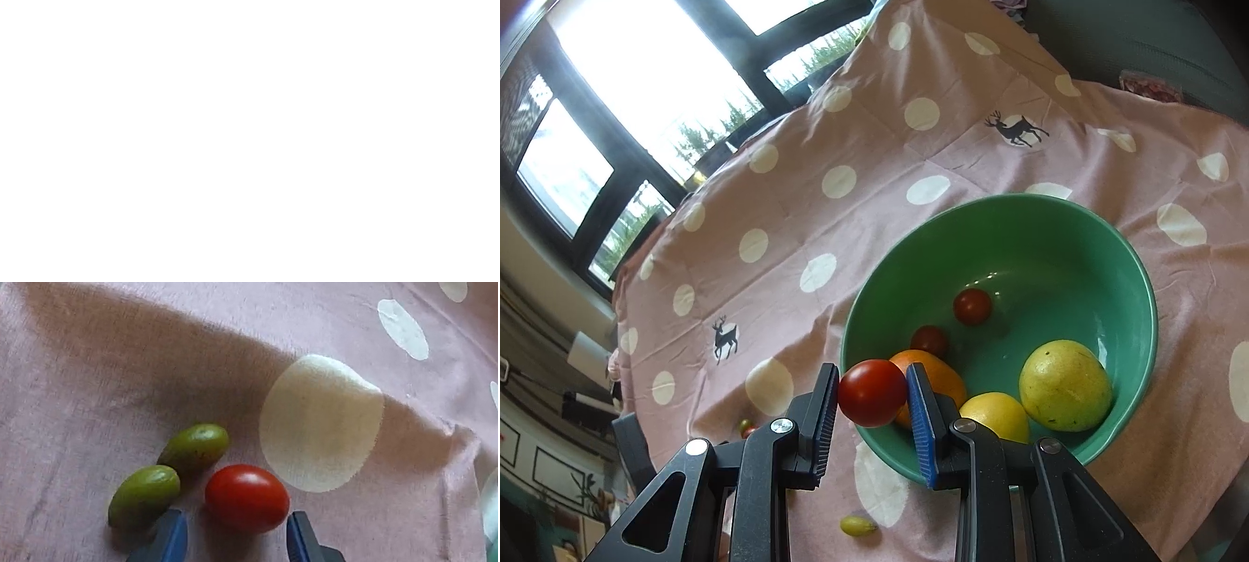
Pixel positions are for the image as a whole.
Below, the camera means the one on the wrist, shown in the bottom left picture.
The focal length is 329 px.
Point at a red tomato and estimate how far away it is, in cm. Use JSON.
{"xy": [246, 498], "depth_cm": 11.7}
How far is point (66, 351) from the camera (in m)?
0.117
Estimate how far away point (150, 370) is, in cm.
13.0
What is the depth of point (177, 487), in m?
0.112
